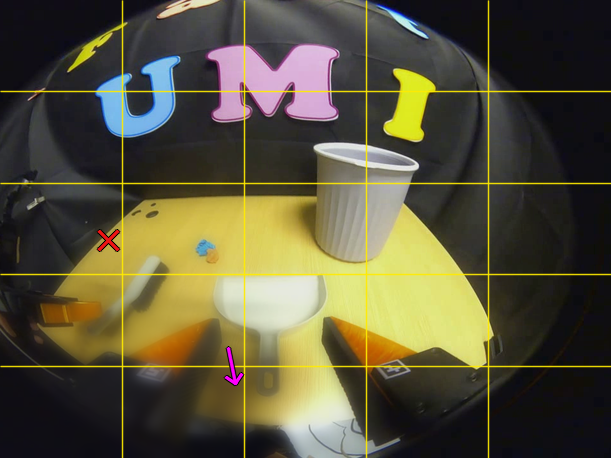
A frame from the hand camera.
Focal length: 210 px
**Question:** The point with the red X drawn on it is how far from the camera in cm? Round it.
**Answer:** 43 cm.

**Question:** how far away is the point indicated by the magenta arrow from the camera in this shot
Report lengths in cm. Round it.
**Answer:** 21 cm.

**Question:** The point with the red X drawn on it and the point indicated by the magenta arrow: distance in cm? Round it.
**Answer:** 62 cm.

